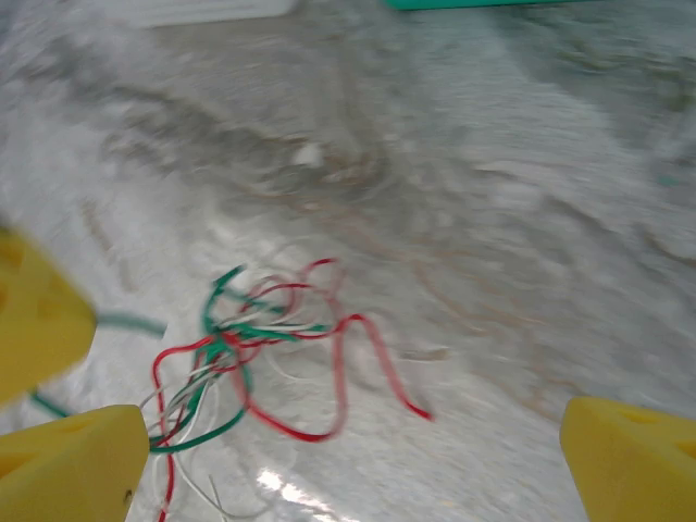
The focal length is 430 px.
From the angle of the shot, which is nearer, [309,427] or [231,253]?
[309,427]

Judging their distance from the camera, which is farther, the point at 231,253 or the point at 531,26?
the point at 231,253

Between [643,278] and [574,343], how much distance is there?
0.040 m

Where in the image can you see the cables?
(251,348)

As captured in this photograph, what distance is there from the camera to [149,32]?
1.313 ft

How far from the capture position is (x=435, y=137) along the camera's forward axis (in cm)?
24.3

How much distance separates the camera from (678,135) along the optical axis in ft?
0.628

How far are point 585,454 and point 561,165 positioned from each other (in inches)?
6.34

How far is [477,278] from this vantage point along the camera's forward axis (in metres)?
0.211

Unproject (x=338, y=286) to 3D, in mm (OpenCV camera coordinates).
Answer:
(-6, 14, 243)

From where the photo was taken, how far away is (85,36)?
449 millimetres

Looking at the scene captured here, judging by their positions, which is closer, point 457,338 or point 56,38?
point 457,338

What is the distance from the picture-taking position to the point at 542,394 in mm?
186

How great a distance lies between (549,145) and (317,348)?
0.163 metres

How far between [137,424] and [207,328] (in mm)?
185

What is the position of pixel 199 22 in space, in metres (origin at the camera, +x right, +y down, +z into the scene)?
(-0.132, -0.210, 0.370)

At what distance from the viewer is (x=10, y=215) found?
0.415 m

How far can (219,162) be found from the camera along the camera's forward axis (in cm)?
31.1
